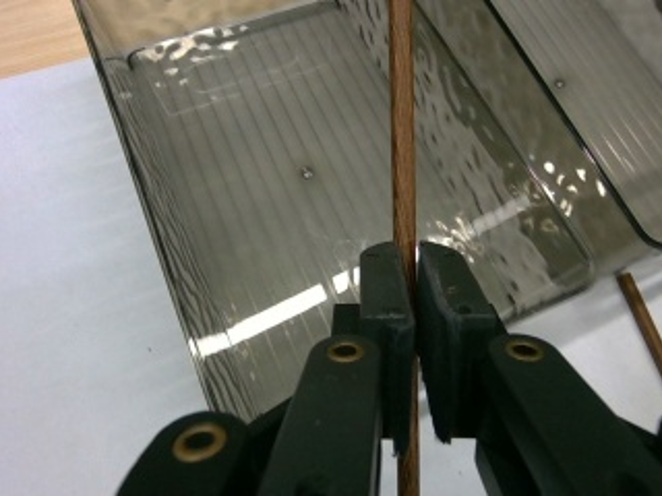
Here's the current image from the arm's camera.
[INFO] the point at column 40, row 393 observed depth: 23.0 centimetres.
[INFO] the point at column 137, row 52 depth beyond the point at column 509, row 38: 8.9 centimetres.
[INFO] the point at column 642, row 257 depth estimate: 18.7 centimetres.
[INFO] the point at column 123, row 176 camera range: 27.3 centimetres.
